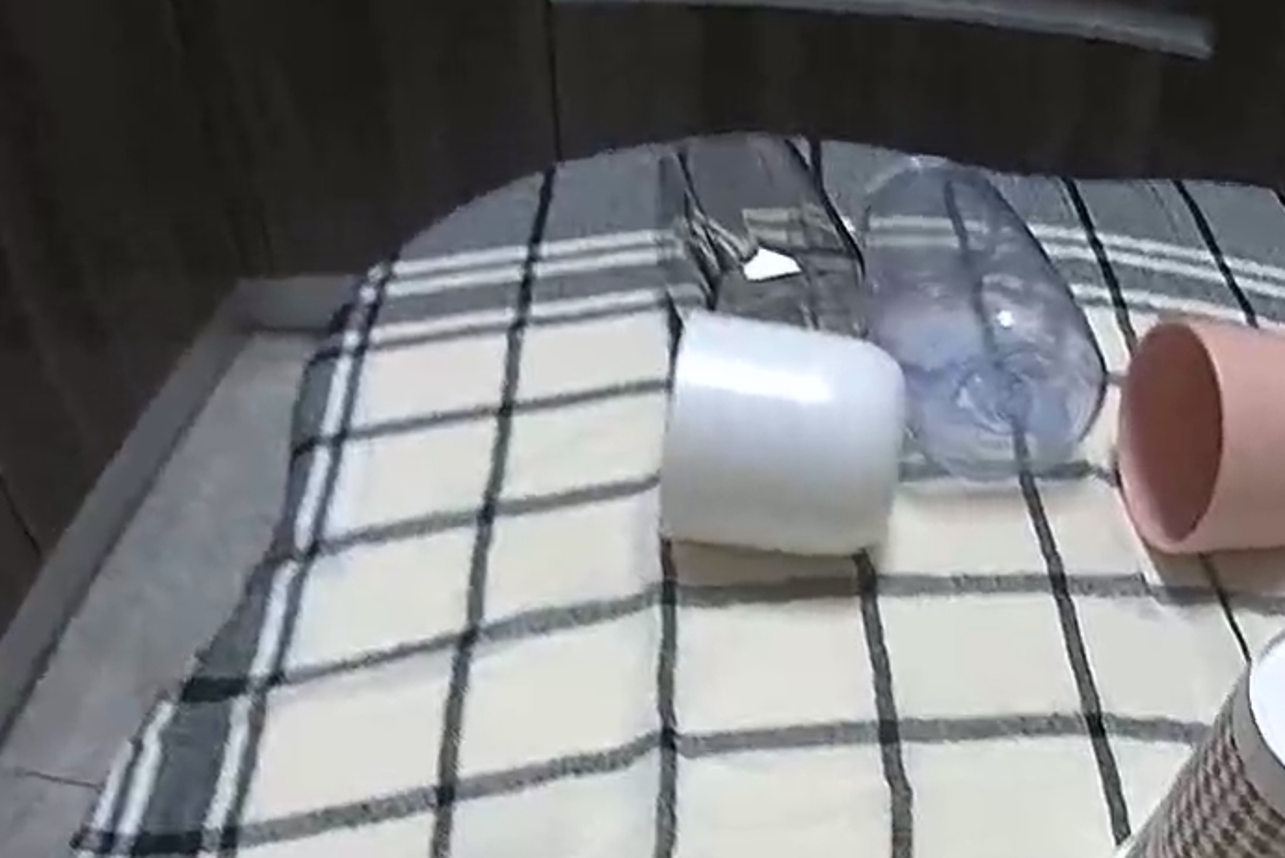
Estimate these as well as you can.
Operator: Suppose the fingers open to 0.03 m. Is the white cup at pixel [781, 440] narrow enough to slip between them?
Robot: No.
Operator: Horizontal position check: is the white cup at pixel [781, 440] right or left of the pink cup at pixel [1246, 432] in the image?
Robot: left
